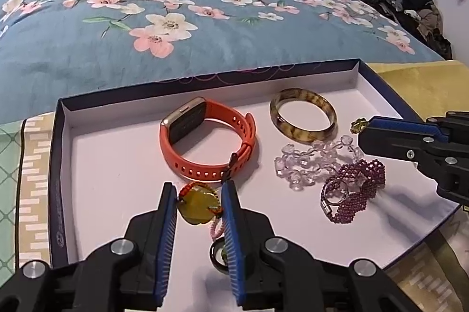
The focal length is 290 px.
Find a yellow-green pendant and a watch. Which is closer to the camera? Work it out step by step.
Yellow-green pendant: pixel (195, 203), depth: about 12.1 cm
Watch: pixel (209, 143), depth: about 22.2 cm
Comparison: 12.1 < 22.2
Answer: yellow-green pendant
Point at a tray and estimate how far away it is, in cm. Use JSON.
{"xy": [61, 152], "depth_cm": 18.5}
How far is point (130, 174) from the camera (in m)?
0.196
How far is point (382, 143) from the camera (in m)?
0.154
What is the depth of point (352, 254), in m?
0.154
